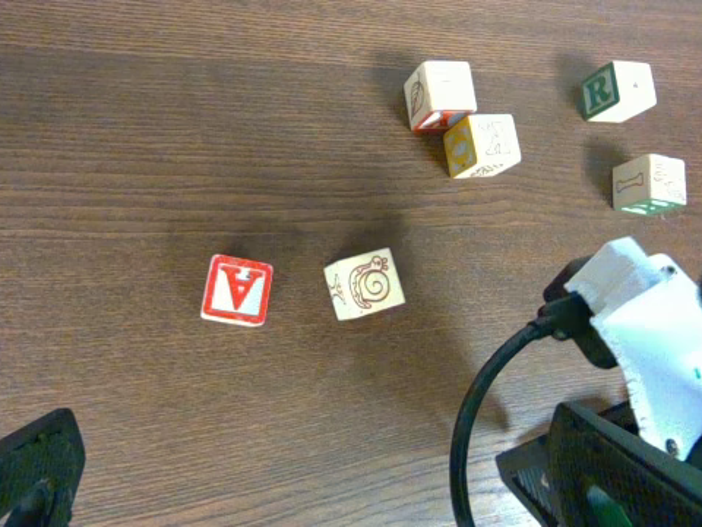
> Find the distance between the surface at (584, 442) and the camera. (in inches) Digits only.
3.4
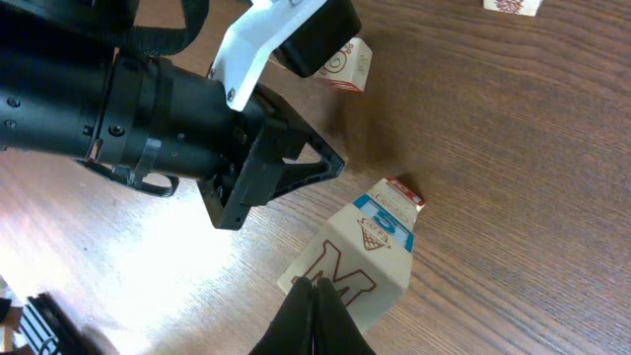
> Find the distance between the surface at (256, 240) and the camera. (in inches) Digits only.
11.7
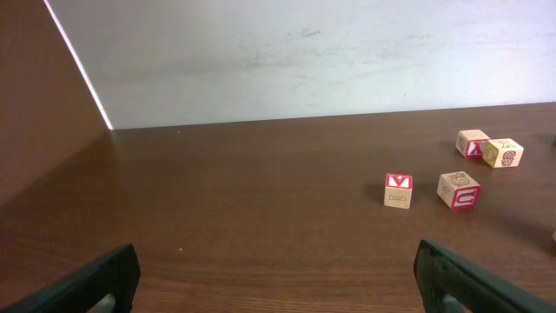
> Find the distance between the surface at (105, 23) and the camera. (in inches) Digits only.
22.8
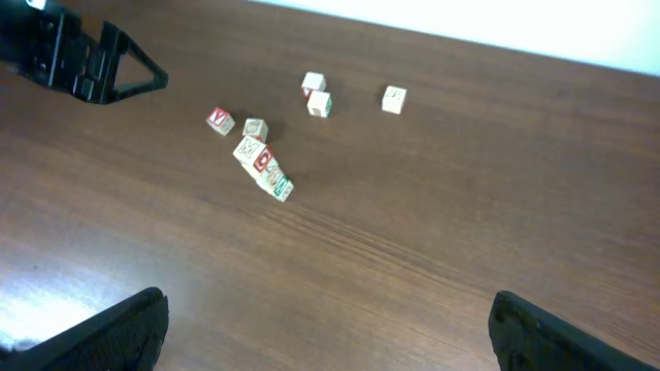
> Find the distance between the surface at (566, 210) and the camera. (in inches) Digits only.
18.6
